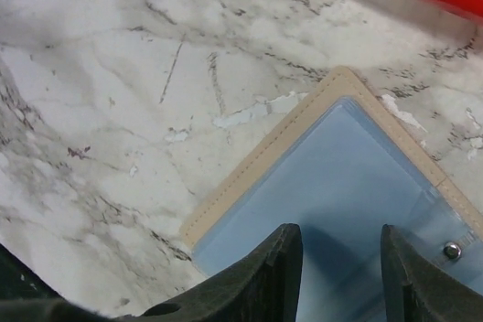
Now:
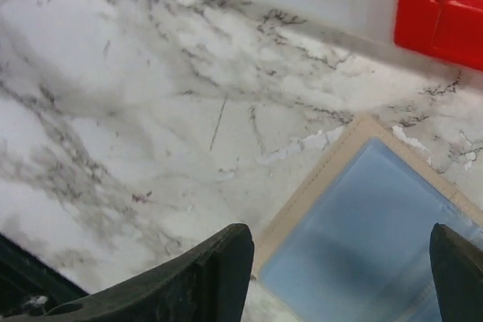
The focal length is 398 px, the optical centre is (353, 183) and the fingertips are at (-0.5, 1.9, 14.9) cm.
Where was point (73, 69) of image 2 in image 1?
out of view
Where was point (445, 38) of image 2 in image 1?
out of view
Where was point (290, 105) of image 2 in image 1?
[259, 56]
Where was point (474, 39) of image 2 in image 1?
out of view
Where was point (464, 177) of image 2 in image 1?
[465, 169]
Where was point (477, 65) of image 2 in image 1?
out of view
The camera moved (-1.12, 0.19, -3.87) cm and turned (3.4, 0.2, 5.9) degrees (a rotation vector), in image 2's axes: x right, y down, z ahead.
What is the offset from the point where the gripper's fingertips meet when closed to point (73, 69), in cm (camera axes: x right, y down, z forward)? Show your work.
Match in image 1: out of view, so can't triangulate
Depth by eye ≈ 23.2 cm
Right of the camera ≈ -16.6 cm
Down from the camera ≈ -6.7 cm
Offset = (right, down, depth) − fingertips = (-16.6, -6.7, 23.2) − (-0.5, 1.9, 14.9) = (-16.1, -8.6, 8.3) cm
Between the fingers? no
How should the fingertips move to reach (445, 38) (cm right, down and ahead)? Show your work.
Match in image 1: out of view, so can't triangulate
Depth by eye ≈ 14.5 cm
Right of the camera = (x − centre x) × depth ÷ focal length = (445 − 353) × 14.5 ÷ 398 = 3.4 cm
Down from the camera = (y − centre y) × depth ÷ focal length = (38 − 183) × 14.5 ÷ 398 = -5.3 cm
Offset = (right, down, depth) − fingertips = (3.4, -5.3, 14.5) − (-0.5, 1.9, 14.9) = (3.9, -7.2, -0.4) cm
Between the fingers? no
